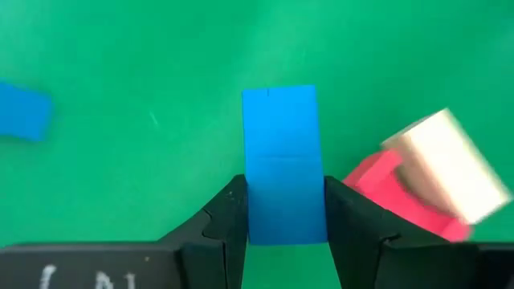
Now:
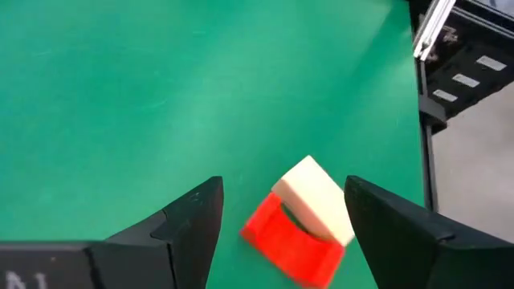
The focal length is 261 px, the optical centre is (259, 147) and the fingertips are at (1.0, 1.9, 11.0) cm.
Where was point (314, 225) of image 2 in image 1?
[434, 194]
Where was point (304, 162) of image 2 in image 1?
[437, 118]
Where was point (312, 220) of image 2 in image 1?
[434, 188]
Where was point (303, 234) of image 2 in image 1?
[418, 203]
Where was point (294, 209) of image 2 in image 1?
[412, 174]
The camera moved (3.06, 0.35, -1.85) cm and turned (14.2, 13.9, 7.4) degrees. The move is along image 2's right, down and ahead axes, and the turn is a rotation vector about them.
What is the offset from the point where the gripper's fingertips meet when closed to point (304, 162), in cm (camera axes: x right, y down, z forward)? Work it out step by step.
Match in image 1: (437, 118)
Lens distortion: small
Without the rotation = (437, 118) rotated by (-14.2, -13.9, -7.4) degrees = (355, 167)
Parallax in x = 355 - 304 = 51 px
Pixels from centre = 355 - 259 = 96 px
Depth = (focal length × move right - pixels from centre × move ahead) / parallax = (261 × 3.06 - 96 × (-1.85)) / 51 = (798.66 - (-177.6)) / 51 = 976.26 / 51 = 19.1 cm
Right of the camera = (x - centre x) × depth / focal length = (304 - 259) × 19.1 / 261 = 3.3 cm
Down from the camera = (y - centre y) × depth / focal length = (162 - 147) × 19.1 / 261 = 1.1 cm
Offset = (right, down, depth) - fingertips = (3.3, 1.1, 19.1) - (1.0, 1.9, 11.0) = (2.3, -0.8, 8.1) cm
Would closing now pinch that exact spot? no
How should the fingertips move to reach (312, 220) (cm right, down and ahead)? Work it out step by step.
Match in image 1: (434, 188)
Lens distortion: small
Without the rotation = (434, 188) rotated by (-14.2, -13.9, -7.4) degrees = (368, 231)
Parallax in x = 368 - 312 = 56 px
Pixels from centre = 368 - 259 = 109 px
Depth = (focal length × move right - pixels from centre × move ahead) / parallax = (261 × 3.06 - 109 × (-1.85)) / 56 = (798.66 - (-201.65)) / 56 = 1000.31 / 56 = 17.9 cm
Right of the camera = (x - centre x) × depth / focal length = (312 - 259) × 17.9 / 261 = 3.6 cm
Down from the camera = (y - centre y) × depth / focal length = (220 - 147) × 17.9 / 261 = 5.0 cm
Offset = (right, down, depth) - fingertips = (3.6, 5.0, 17.9) - (1.0, 1.9, 11.0) = (2.6, 3.1, 6.9) cm
Would closing now pinch that exact spot? no
